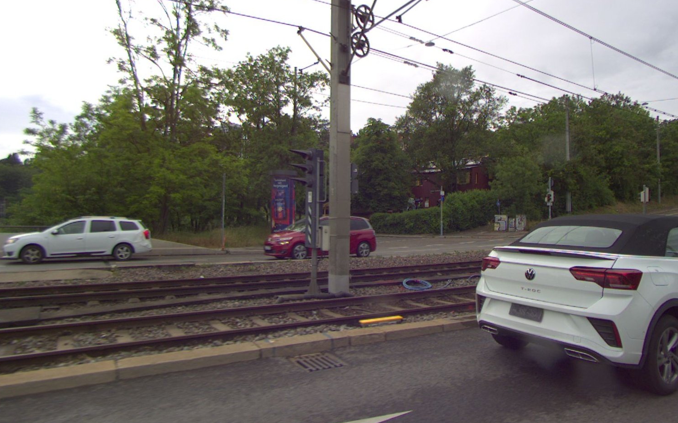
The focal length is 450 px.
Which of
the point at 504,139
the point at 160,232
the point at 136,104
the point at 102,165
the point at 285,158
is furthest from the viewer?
the point at 504,139

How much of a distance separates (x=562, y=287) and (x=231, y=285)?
7649 mm

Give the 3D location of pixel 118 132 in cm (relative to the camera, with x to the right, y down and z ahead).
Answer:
(-1064, -366, 2181)

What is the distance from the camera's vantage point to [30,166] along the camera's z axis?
71.1 ft

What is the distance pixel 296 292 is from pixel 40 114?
18.6 meters

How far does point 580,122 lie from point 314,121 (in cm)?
2882

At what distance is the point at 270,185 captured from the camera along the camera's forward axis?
31840 mm

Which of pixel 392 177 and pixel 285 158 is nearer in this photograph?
pixel 285 158

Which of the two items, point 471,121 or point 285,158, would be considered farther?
point 471,121

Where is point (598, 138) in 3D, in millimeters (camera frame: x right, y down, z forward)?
(30045, -8147, 51293)

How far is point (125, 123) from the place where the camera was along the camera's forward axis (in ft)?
68.8

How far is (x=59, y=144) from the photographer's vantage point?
2196cm

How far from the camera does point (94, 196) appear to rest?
2040 centimetres

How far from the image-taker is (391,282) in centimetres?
1081

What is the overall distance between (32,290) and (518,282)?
10.4 m

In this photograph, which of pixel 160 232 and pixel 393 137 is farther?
pixel 393 137

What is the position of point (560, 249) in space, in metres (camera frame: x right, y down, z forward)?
(1.74, 0.28, 3.48)

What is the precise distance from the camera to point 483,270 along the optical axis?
11.6 feet

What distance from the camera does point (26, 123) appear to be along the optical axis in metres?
20.8

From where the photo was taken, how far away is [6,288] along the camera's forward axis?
999cm

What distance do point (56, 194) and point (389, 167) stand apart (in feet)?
109

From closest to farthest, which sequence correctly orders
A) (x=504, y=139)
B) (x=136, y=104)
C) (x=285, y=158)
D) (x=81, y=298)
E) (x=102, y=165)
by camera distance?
(x=81, y=298) < (x=102, y=165) < (x=136, y=104) < (x=285, y=158) < (x=504, y=139)

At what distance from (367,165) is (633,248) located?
4200 cm
